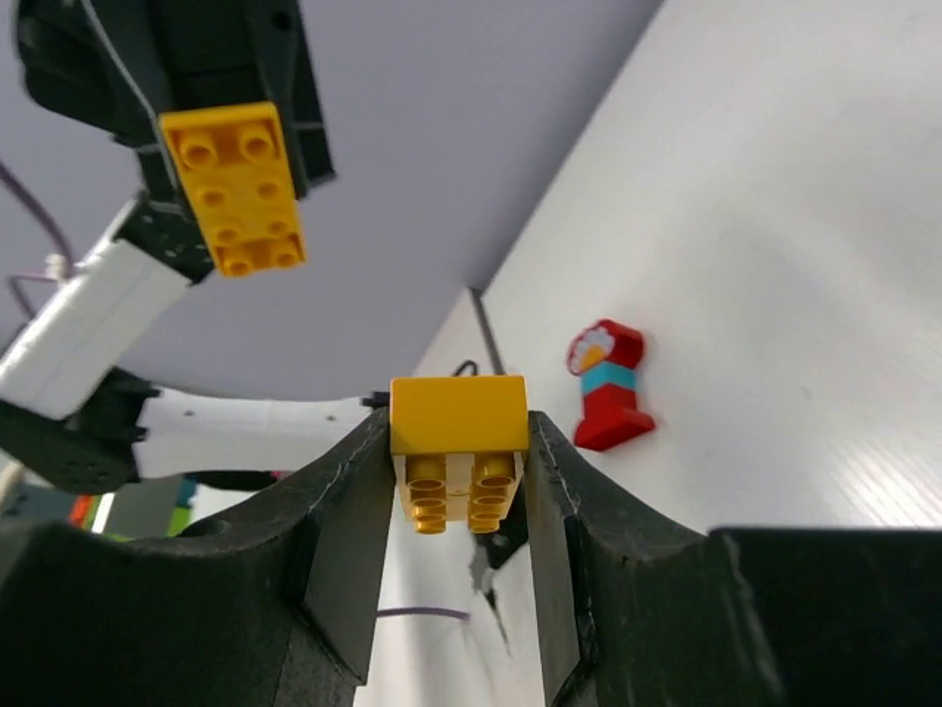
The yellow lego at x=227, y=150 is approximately 3.2 cm in width.
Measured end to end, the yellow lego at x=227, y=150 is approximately 5.7 cm.
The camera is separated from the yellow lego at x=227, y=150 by 17.1 cm.
